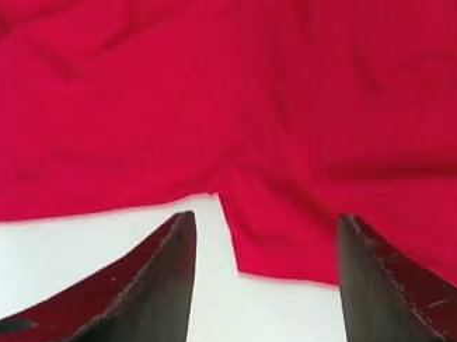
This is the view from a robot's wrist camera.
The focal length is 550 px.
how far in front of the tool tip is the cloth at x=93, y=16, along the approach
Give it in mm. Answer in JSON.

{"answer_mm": 248}

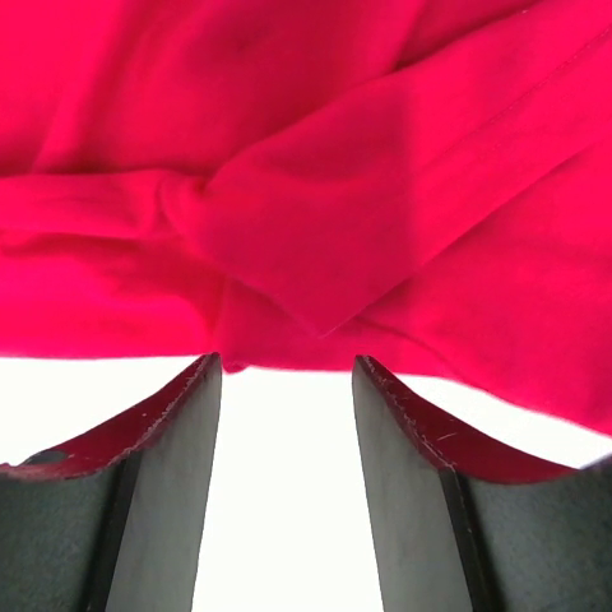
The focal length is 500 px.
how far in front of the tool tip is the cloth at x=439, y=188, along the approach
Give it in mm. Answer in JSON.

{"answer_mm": 40}

